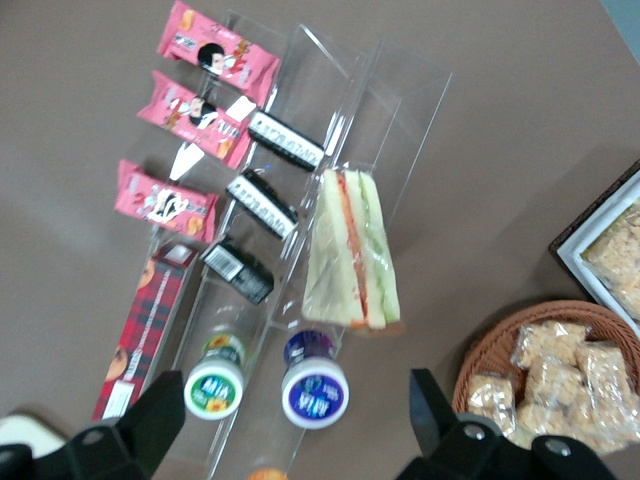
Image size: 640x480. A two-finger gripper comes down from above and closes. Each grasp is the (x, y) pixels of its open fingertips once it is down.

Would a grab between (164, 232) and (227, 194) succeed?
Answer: No

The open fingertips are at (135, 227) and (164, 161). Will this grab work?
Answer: Yes

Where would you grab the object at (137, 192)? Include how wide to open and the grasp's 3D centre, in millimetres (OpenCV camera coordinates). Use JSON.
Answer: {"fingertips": [[140, 219], [180, 176]], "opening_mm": 71, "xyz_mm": [-196, -50, 459]}

